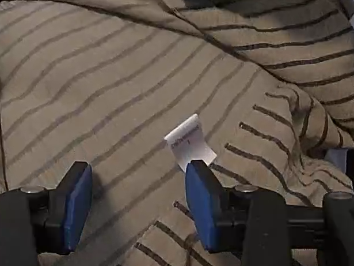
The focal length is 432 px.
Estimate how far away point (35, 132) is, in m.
0.18
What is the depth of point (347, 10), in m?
0.23
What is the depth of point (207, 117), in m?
0.19
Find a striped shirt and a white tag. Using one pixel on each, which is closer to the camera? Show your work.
Striped shirt: at (93, 63), depth ≈ 19.9 cm
White tag: at (190, 138), depth ≈ 17.6 cm
Compare the depths: 17.6 < 19.9
Answer: white tag
